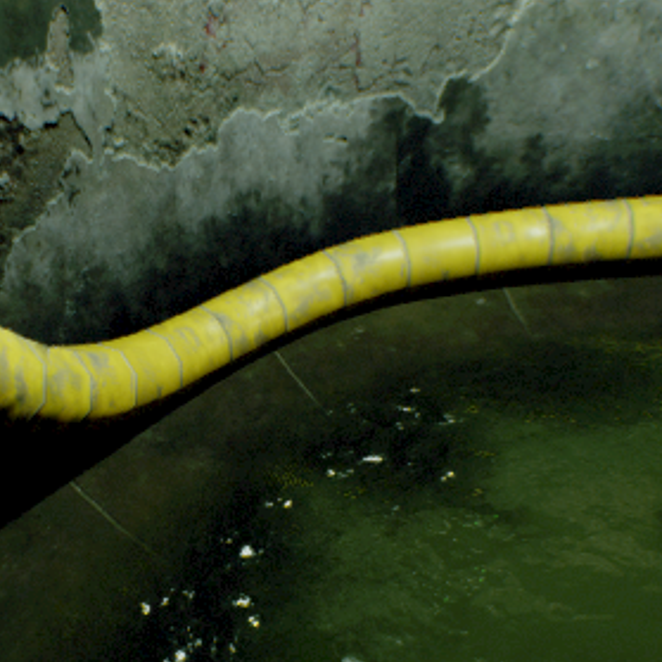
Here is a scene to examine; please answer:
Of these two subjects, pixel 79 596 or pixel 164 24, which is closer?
pixel 79 596

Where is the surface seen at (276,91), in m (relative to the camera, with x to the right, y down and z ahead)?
(-0.35, -1.36, 4.62)

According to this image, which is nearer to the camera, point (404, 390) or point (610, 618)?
point (610, 618)

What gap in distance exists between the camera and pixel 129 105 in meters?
4.04

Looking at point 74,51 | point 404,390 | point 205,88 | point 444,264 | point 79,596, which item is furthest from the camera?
point 444,264

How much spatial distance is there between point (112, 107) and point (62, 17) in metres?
0.50

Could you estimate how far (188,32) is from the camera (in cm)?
416

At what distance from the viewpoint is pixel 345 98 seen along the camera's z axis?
16.0ft

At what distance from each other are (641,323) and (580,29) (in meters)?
1.81

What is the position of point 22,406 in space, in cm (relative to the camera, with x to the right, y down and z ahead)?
(-117, 28, 270)

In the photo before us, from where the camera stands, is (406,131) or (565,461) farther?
(406,131)

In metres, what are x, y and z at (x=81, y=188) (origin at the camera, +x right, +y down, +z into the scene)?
(-1.31, -0.74, 3.92)

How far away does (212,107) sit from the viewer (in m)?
4.42

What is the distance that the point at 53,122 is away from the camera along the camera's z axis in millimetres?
3683

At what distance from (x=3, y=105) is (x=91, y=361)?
48.5 inches

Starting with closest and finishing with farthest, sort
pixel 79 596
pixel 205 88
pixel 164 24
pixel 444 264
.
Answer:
pixel 79 596, pixel 164 24, pixel 205 88, pixel 444 264

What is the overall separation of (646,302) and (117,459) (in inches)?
140

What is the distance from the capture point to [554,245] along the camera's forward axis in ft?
17.2

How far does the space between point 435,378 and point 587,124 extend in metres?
1.88

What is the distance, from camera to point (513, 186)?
5512 mm

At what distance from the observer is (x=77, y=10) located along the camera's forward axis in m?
3.65

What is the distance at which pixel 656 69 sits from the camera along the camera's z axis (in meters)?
5.26

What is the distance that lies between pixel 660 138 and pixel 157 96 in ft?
10.6
